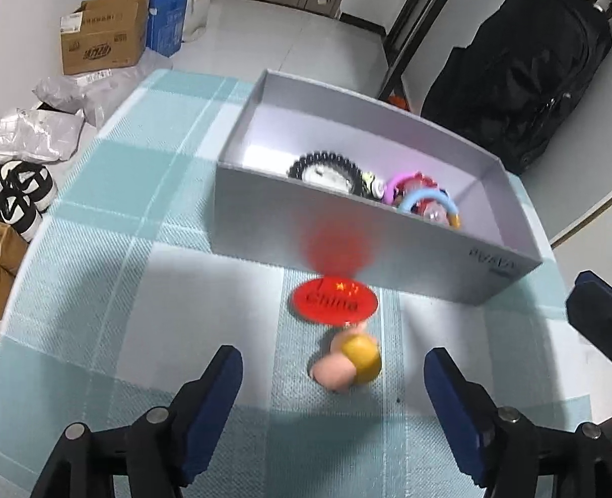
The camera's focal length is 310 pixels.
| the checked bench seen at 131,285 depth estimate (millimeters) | 138 |
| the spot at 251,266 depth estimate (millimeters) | 164 |
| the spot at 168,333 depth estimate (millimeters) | 132 |
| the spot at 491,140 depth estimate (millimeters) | 423 |
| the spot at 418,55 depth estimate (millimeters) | 1128 |
